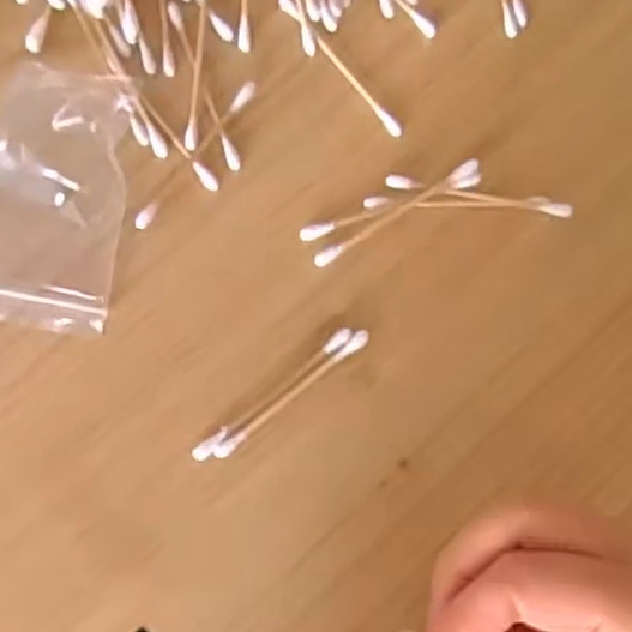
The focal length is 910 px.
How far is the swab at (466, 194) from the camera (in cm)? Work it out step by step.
Edges: (387, 193), (572, 206)
Real span ≈ 7.1 cm
Apparent span = √((572 - 387)² + (206 - 193)²) = 185 px
Distance = focal length × real span / apparent span = 910 × 7.1 / 185 = 34.9 cm
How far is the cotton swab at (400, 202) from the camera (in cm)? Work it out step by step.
Edges: (308, 245), (477, 161)
Real span ≈ 7.2 cm
Apparent span = √((477 - 308)² + (245 - 161)²) = 189 px
Distance = focal length × real span / apparent span = 910 × 7.2 / 189 = 34.7 cm
